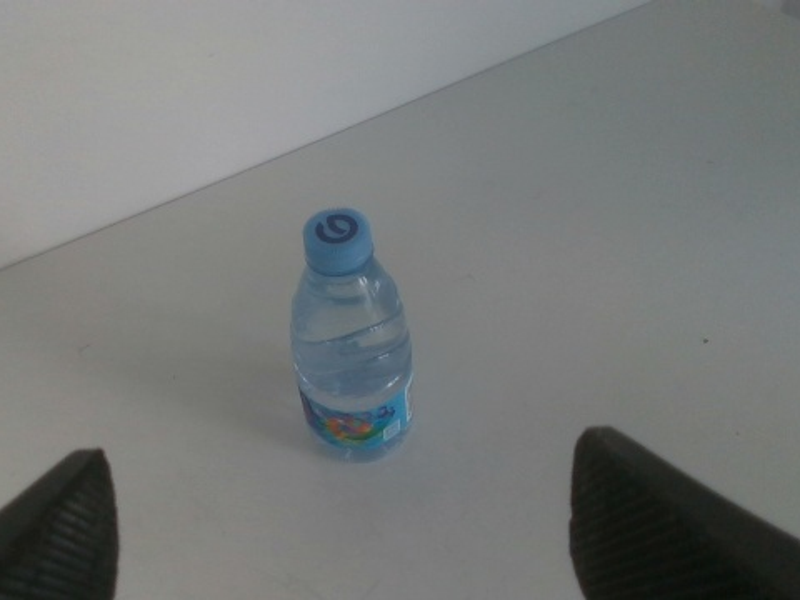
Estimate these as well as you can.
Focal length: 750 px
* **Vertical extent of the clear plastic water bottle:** 16.6 cm
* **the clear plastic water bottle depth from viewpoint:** 37.2 cm
